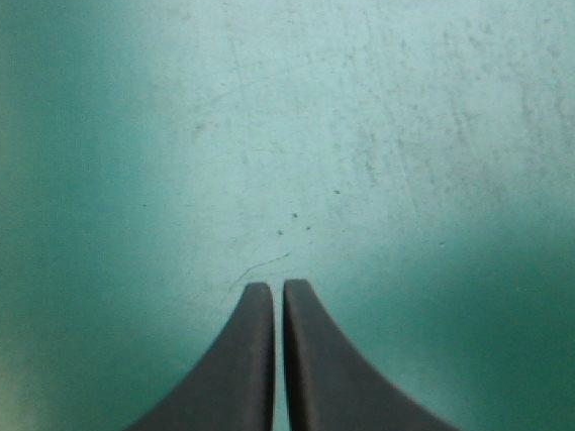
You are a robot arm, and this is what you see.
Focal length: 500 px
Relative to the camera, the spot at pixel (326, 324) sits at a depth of 9.5 centimetres.
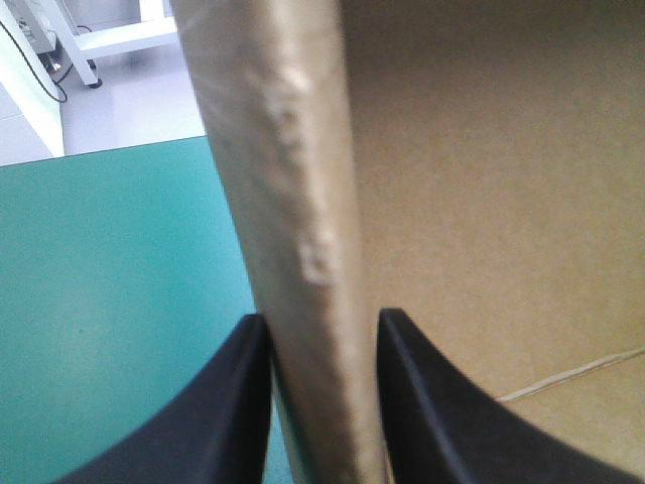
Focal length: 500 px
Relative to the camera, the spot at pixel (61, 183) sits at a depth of 60.4 centimetres.
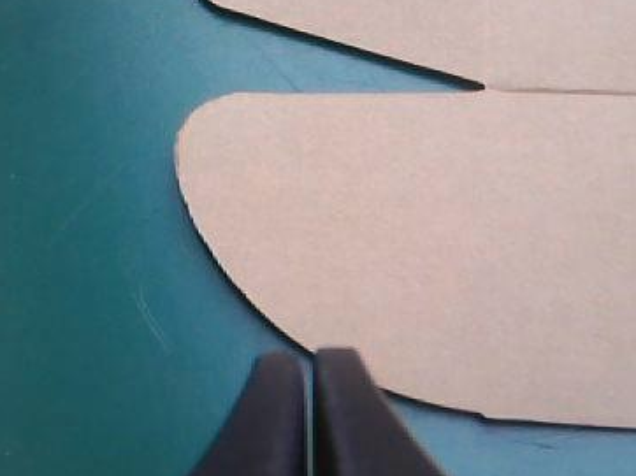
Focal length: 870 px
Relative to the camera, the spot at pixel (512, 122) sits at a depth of 26.6 centimetres.
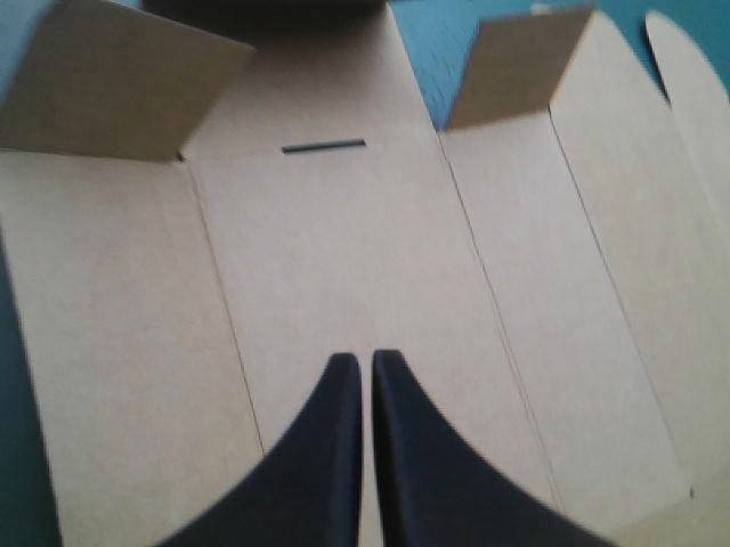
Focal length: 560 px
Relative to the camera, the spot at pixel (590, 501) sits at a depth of 38.1 centimetres.
